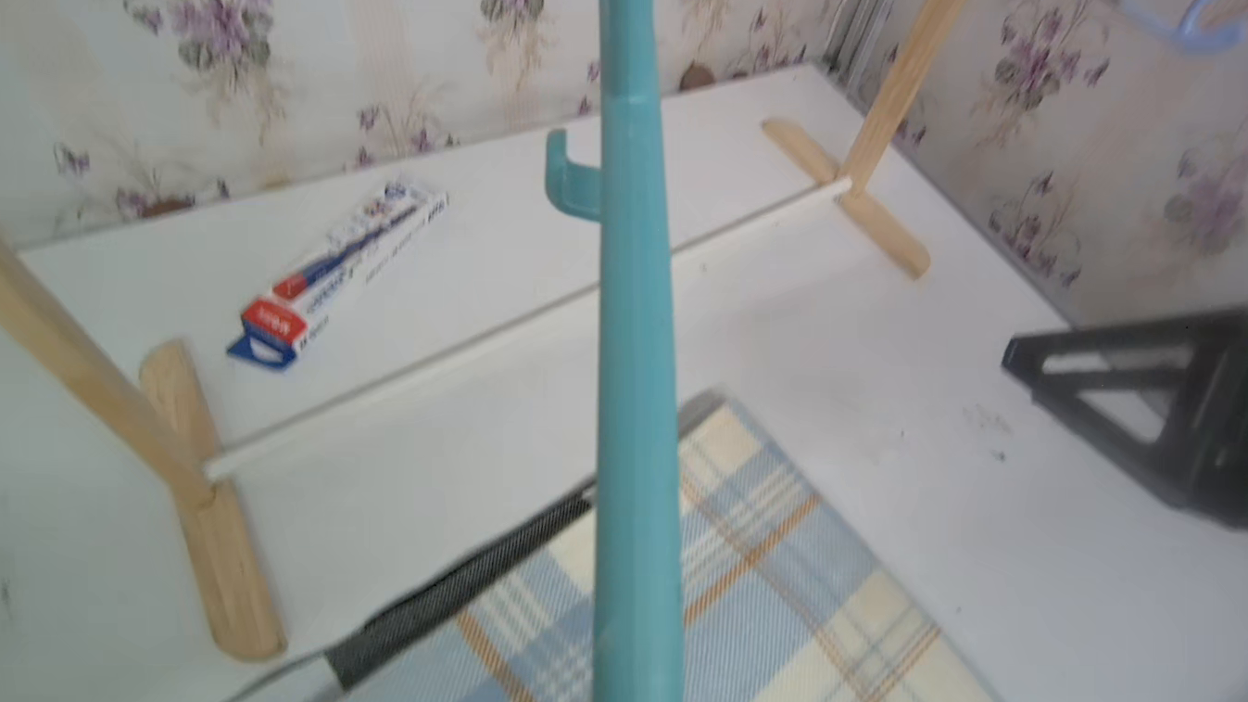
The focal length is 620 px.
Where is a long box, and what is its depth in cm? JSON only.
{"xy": [339, 278], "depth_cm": 47.5}
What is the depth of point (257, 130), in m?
0.523
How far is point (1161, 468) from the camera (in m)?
0.219
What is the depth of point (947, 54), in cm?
70.7
